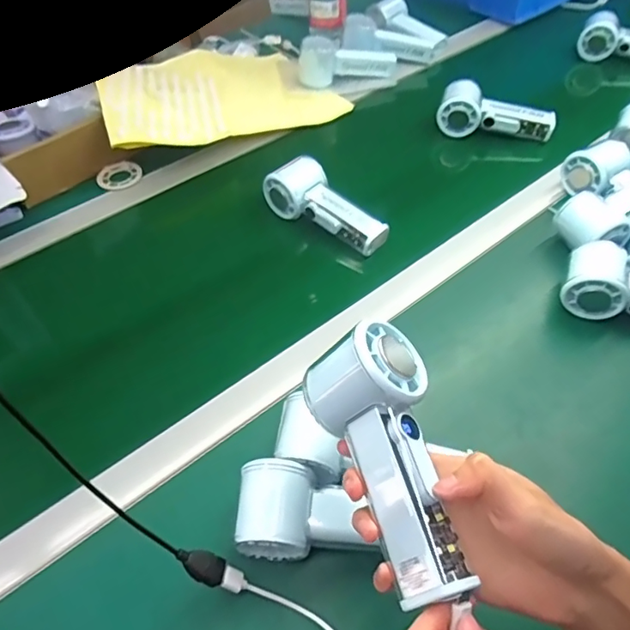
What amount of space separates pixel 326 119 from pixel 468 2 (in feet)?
1.697

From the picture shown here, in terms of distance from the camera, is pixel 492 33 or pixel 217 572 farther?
pixel 492 33

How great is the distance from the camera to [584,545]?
0.856 ft

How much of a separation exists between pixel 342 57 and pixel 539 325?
53.0cm

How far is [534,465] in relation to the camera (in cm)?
44.3

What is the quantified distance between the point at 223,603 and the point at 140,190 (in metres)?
0.527

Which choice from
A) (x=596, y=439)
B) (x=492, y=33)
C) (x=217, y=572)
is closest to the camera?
(x=217, y=572)

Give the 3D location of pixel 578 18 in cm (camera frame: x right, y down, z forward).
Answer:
(53.5, -60.4, 105.9)

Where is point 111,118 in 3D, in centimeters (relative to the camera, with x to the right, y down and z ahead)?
(-25.5, -24.6, 65.0)

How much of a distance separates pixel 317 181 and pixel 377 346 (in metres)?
0.360

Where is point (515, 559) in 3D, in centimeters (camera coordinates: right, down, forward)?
(10.5, 12.8, 27.2)

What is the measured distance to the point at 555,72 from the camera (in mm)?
1163

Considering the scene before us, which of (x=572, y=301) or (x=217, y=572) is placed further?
(x=572, y=301)

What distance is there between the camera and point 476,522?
279 millimetres

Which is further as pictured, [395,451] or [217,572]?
[217,572]

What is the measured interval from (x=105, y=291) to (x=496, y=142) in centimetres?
63.0

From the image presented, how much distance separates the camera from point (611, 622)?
274 millimetres

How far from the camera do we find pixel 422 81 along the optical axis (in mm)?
908

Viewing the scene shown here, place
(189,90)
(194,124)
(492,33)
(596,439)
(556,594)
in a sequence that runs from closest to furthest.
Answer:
(556,594) < (596,439) < (194,124) < (189,90) < (492,33)

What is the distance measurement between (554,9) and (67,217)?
3.359 ft

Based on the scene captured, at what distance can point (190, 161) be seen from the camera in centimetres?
71.6

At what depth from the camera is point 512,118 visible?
28.55 inches

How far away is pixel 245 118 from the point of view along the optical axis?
0.721 m
